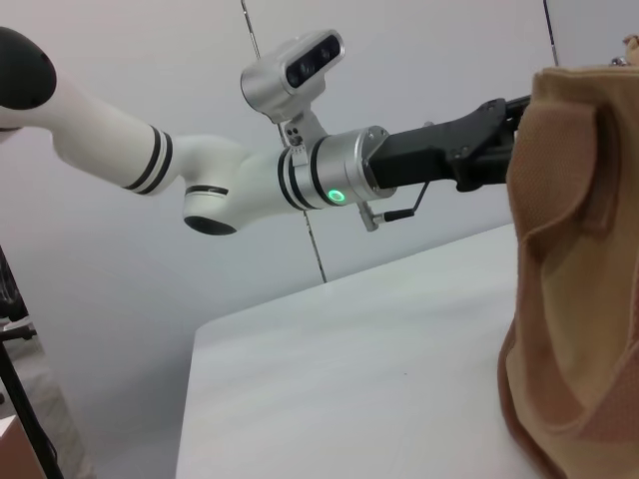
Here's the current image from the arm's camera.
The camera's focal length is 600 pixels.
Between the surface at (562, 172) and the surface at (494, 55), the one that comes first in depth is the surface at (562, 172).
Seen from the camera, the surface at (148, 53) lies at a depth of 30 in.
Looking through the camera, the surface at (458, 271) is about 29 in away.
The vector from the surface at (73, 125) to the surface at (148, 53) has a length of 13 in.
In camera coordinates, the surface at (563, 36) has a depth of 33 in.
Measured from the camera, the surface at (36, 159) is 31 in away.
